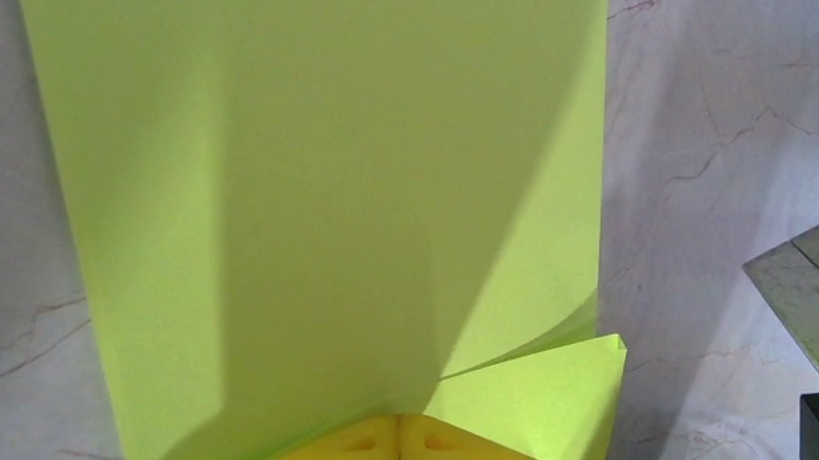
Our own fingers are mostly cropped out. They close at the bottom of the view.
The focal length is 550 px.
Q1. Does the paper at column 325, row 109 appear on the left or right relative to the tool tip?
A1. Left.

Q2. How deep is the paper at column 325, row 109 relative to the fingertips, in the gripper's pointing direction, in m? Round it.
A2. ~0.01 m.

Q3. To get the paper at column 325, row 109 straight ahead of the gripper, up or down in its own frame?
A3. Up.

